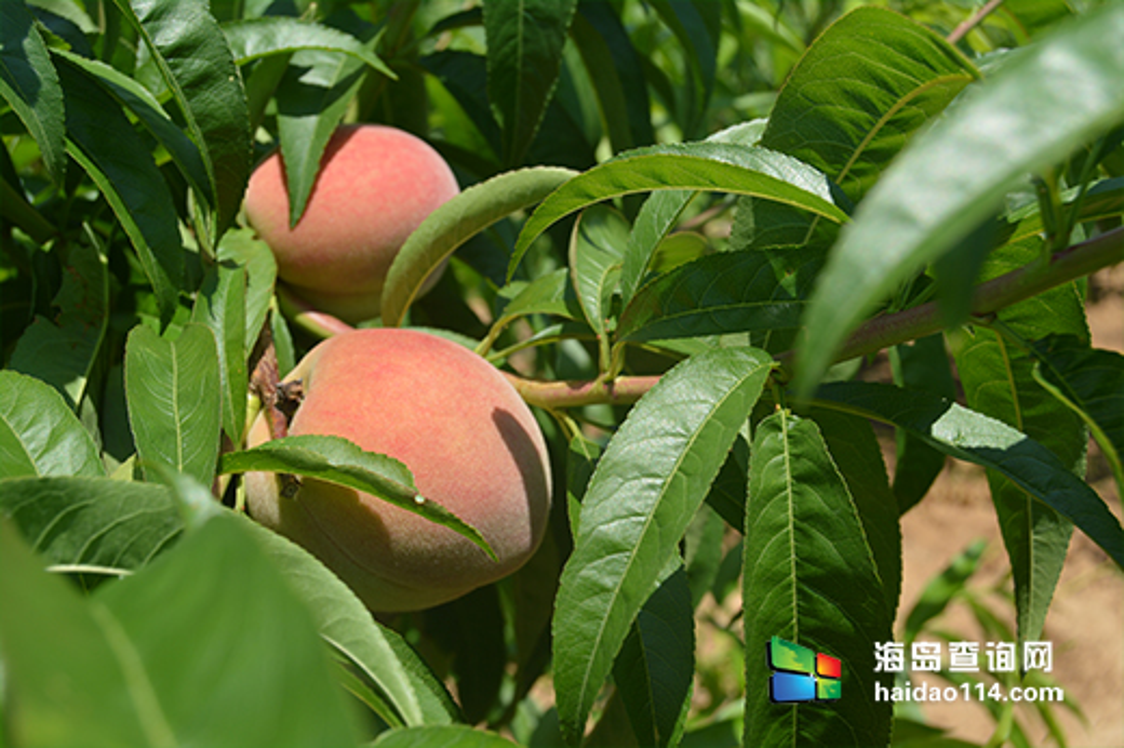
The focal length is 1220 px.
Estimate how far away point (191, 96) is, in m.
0.299
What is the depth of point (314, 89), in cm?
36.9
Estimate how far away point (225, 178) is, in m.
0.309
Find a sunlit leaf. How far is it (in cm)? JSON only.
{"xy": [349, 474], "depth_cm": 27.1}
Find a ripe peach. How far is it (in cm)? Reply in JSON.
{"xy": [439, 455], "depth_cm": 30.2}
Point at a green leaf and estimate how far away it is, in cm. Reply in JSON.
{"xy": [1034, 416], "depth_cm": 31.8}
